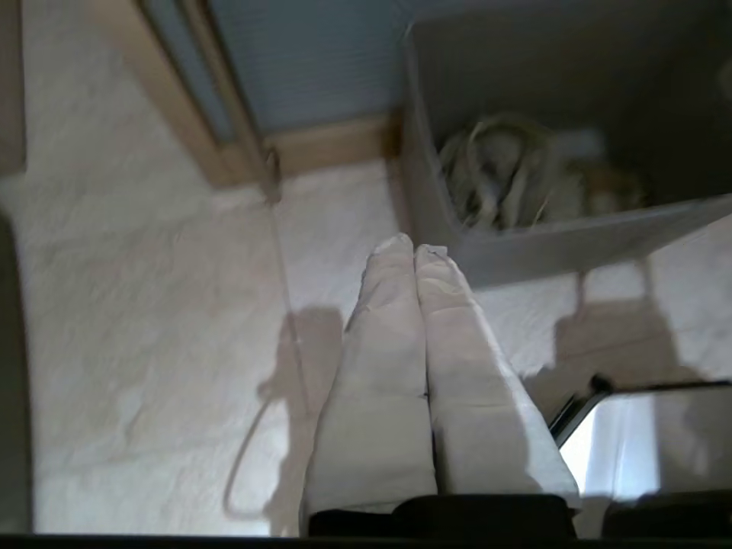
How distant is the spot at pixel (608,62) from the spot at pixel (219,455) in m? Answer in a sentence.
The distance from the spot at pixel (219,455) to the spot at pixel (608,62) is 0.775 metres.

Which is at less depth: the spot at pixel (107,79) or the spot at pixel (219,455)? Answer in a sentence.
Of the two, the spot at pixel (107,79) and the spot at pixel (219,455), the one nearest the camera is the spot at pixel (219,455).

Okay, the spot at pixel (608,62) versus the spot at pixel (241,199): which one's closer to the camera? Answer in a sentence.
Comparing the spot at pixel (608,62) with the spot at pixel (241,199), the nearer to the camera is the spot at pixel (608,62).

